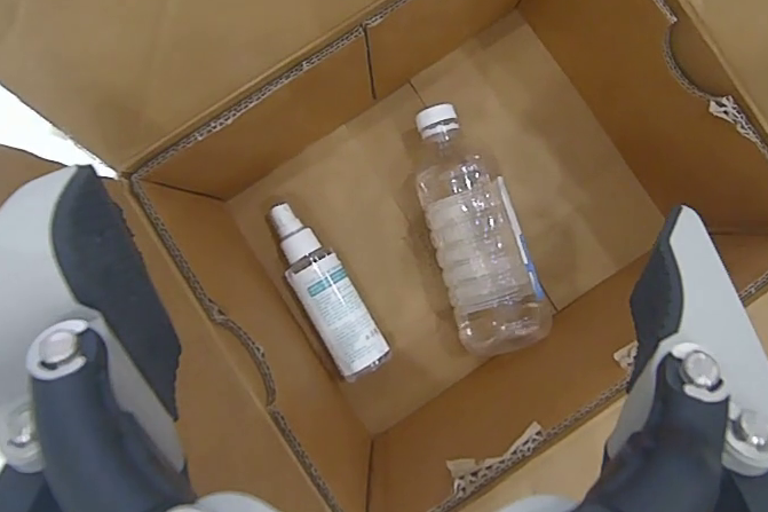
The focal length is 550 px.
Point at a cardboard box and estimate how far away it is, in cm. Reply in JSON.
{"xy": [650, 126], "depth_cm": 37.4}
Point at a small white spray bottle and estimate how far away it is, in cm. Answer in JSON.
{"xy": [330, 297], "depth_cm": 39.0}
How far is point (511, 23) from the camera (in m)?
0.448
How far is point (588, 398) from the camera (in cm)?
27.5
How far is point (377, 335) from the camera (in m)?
0.395
